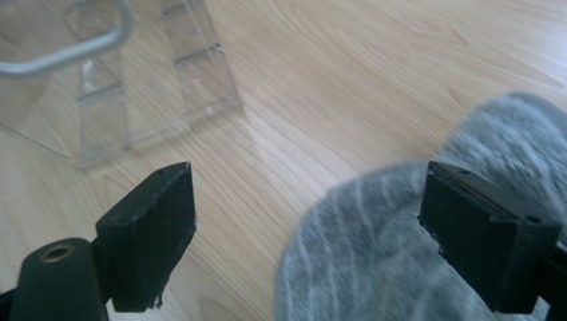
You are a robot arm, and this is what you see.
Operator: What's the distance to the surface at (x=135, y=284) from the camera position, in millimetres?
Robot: 64
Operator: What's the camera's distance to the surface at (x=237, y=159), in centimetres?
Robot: 22
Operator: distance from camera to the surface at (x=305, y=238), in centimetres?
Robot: 19
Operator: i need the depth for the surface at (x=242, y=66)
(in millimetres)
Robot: 263
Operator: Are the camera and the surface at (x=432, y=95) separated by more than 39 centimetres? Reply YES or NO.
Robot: NO
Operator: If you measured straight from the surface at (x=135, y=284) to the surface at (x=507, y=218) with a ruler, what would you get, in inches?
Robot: 3
